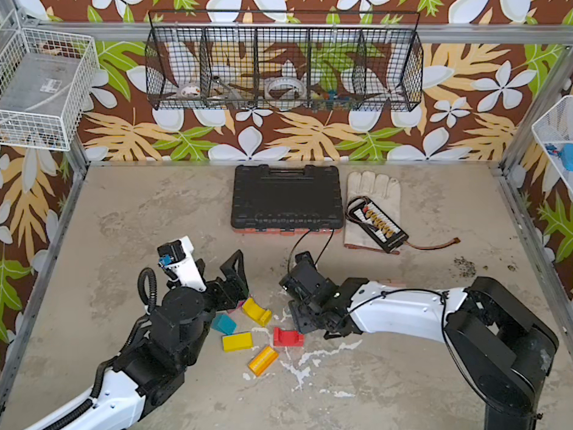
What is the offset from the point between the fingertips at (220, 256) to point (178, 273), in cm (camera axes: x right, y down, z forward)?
-5.3, 1.3, -11.0
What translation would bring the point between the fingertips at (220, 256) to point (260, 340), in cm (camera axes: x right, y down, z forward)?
6.9, 18.2, 11.4
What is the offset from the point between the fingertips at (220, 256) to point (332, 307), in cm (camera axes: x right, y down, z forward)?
18.4, 6.6, -11.6
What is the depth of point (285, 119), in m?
1.158
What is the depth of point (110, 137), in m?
1.202
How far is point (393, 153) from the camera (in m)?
1.248
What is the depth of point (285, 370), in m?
0.877
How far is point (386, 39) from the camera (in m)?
0.947
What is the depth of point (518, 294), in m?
0.985
